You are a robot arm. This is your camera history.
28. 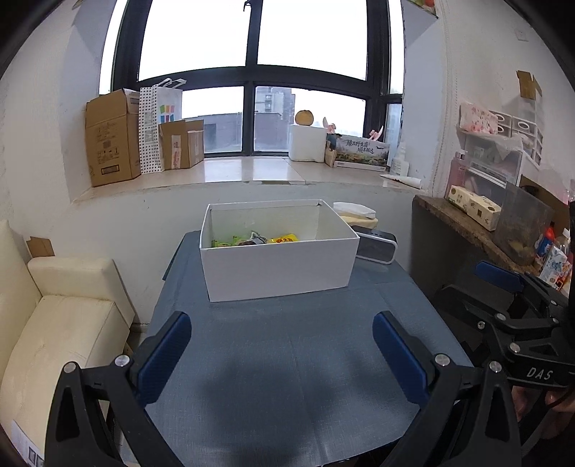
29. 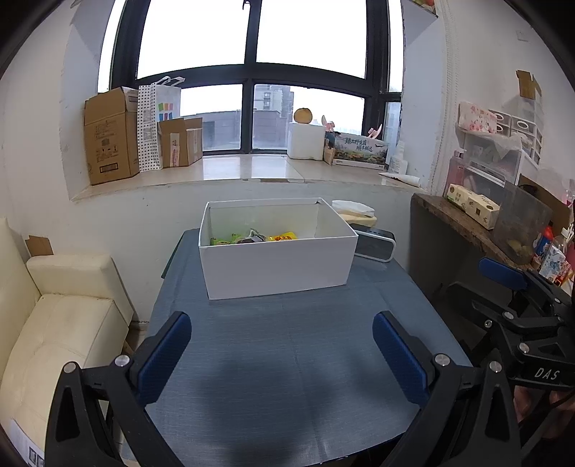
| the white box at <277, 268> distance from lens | 38.7 centimetres |
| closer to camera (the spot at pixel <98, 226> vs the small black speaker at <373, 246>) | the small black speaker at <373, 246> |
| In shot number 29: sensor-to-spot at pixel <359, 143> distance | 92.5 centimetres |
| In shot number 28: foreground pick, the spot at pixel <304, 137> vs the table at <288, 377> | the table at <288, 377> |
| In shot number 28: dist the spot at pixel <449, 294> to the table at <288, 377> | 24.8 centimetres |
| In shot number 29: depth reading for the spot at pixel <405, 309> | 39.4 centimetres |
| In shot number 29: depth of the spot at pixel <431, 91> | 59.4 centimetres |
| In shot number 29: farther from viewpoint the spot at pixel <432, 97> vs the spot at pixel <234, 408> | the spot at pixel <432, 97> |
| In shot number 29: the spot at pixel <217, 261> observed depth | 35.2 centimetres |
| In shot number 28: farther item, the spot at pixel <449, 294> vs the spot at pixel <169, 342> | the spot at pixel <449, 294> |
